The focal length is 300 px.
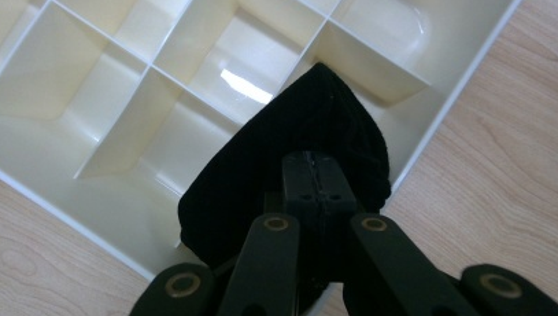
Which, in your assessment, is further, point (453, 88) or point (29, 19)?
point (29, 19)

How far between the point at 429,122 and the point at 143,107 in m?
0.133

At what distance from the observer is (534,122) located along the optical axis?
0.598ft

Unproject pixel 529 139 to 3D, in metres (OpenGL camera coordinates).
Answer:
(0.155, 0.011, -0.182)

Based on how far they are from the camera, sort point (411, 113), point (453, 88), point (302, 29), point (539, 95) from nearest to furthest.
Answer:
point (453, 88) < point (411, 113) < point (302, 29) < point (539, 95)

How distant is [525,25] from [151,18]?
0.234 m

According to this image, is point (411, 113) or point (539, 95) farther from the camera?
point (539, 95)

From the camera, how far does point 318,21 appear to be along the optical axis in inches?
5.60

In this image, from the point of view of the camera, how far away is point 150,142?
183 millimetres

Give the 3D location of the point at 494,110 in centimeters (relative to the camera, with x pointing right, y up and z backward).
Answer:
(13.4, 2.9, -18.3)

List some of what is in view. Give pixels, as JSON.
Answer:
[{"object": "black cloth", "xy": [272, 136]}]

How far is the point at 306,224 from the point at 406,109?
0.333 feet

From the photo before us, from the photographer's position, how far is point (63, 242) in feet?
0.615

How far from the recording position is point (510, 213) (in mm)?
182

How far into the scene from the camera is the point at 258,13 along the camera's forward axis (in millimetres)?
175

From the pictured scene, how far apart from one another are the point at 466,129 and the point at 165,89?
18.1 cm

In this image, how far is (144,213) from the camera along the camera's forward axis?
15.0cm

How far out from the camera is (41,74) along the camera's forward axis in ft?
0.518
